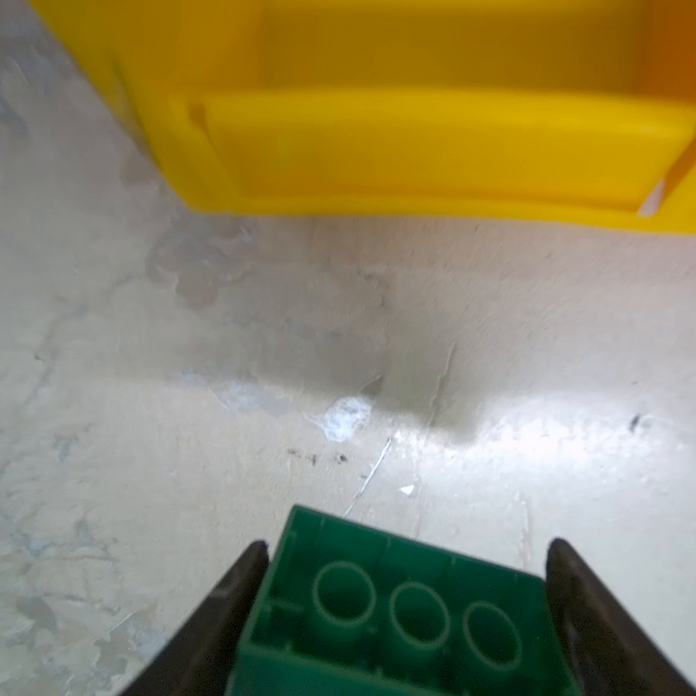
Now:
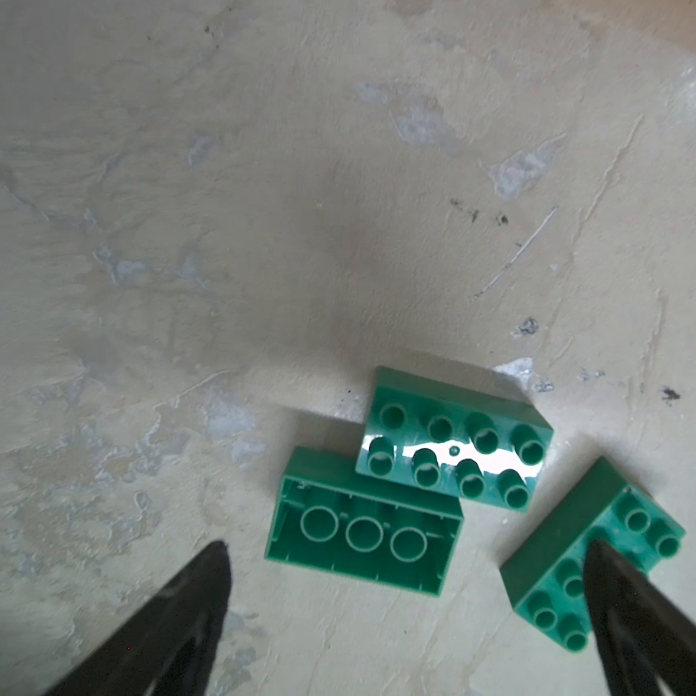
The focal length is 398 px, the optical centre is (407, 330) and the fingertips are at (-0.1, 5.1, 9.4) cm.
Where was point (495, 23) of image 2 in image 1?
[282, 295]
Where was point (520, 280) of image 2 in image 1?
[374, 506]
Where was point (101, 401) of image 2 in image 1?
[51, 642]
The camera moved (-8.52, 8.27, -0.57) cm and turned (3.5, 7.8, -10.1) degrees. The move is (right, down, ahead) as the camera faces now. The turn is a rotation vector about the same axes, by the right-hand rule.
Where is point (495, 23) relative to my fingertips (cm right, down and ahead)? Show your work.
In image 1: (282, 295)
Lens distortion: small
With the camera's turn undone = (282, 295) rotated by (-3.5, -7.8, 10.1) degrees = (227, 291)
Parallax in x = 227 - 495 = -268 px
Pixels from centre = 227 - 407 = -180 px
Depth = (focal length × move right - pixels from centre × move ahead) / parallax = (398 × (-8.52) - (-180) × (-0.57)) / (-268) = (-3390.96 - 102.6) / (-268) = -3493.56 / (-268) = 13.0 cm
Right of the camera ≈ 2.9 cm
Down from the camera ≈ -9.4 cm
Offset = (right, down, depth) - fingertips = (2.9, -9.4, 13.0) - (-0.1, 5.1, 9.4) = (3.0, -14.5, 3.6) cm
Between the fingers? no
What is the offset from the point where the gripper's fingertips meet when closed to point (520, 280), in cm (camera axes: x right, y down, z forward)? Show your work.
In image 1: (374, 506)
Lens distortion: small
With the camera's turn undone = (374, 506) rotated by (-3.5, -7.8, 10.1) degrees = (282, 527)
Parallax in y = 527 - 280 = 247 px
Pixels from centre = 527 - 330 = 197 px
Depth = (focal length × move down - pixels from centre × move ahead) / parallax = (398 × 8.27 - 197 × (-0.57)) / 247 = (3291.46 - (-112.29)) / 247 = 3403.75 / 247 = 13.8 cm
Right of the camera = (x - centre x) × depth / focal length = (520 - 407) × 13.8 / 398 = 3.9 cm
Down from the camera = (y - centre y) × depth / focal length = (280 - 330) × 13.8 / 398 = -1.7 cm
Offset = (right, down, depth) - fingertips = (3.9, -1.7, 13.8) - (-0.1, 5.1, 9.4) = (4.0, -6.8, 4.4) cm
Between the fingers? no
